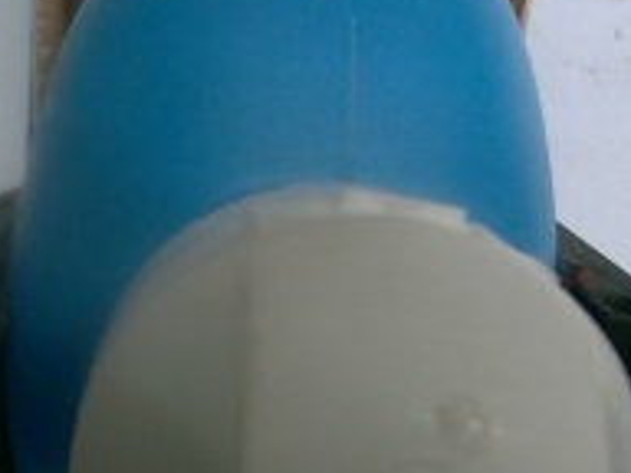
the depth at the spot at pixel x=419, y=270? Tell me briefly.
Around 5.9 cm.

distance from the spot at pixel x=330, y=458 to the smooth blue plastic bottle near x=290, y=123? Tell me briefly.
That's roughly 2.8 cm.

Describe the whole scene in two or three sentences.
A smooth, rounded blue object fills much of the blurry close-up view, with a large pale grey-white rounded shape in front of it at the bottom. Dark shapes show at both sides, and a pale surface is visible at the upper right.

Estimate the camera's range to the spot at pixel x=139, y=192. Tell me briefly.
6.3 cm.

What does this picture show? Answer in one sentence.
It is a blurry close-up of a smooth, rounded blue object partly covered by a large off-white shape with a curved top edge.

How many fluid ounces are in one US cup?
8 fluid ounces

